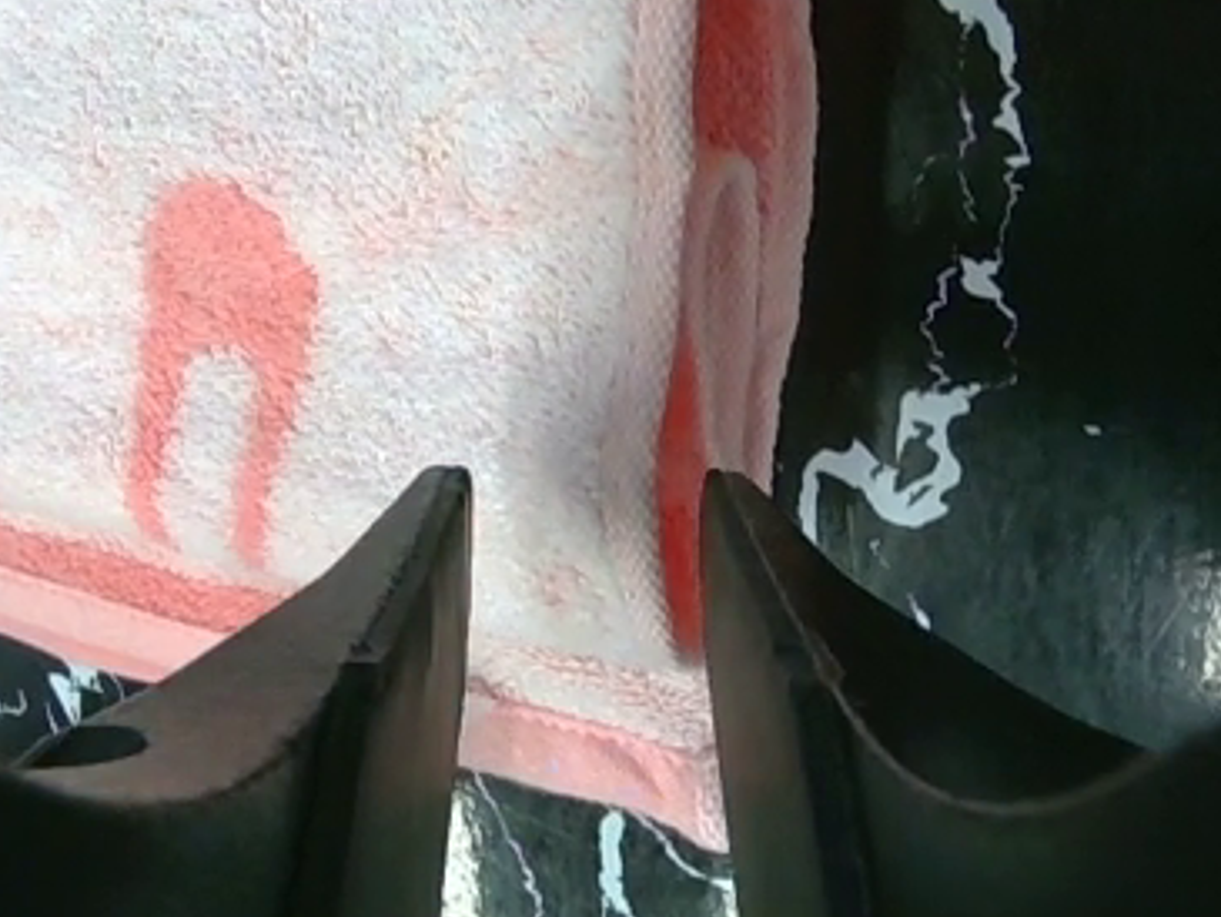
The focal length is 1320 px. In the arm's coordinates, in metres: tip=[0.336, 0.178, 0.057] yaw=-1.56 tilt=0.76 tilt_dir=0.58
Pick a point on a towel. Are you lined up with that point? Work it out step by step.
Towel: at (75, 209)
Where the gripper would land if lowered vertically: (633, 467)
Gap right in the picture: about -0.099 m
Gap up in the picture: about 0.025 m
Picture right, in the arm's axes = (cos(yaw), sin(yaw)) = (cos(-1.56), sin(-1.56)) = (0.011, -1.000)
Picture up, in the arm's axes = (-sin(yaw), cos(yaw)) = (1.000, 0.011)
Move = gap right * picture right + gap up * picture up = -0.099 * (0.011, -1.000) + 0.025 * (1.000, 0.011) = (0.024, 0.099) m
Target = tip + move = (0.336, 0.178) + (0.024, 0.099) = (0.360, 0.277) m
Distance to move = sqrt(0.024^2 + 0.099^2) = 0.102 m
Lined up (within 0.02 m)? 0.102 >= 0.02, so no
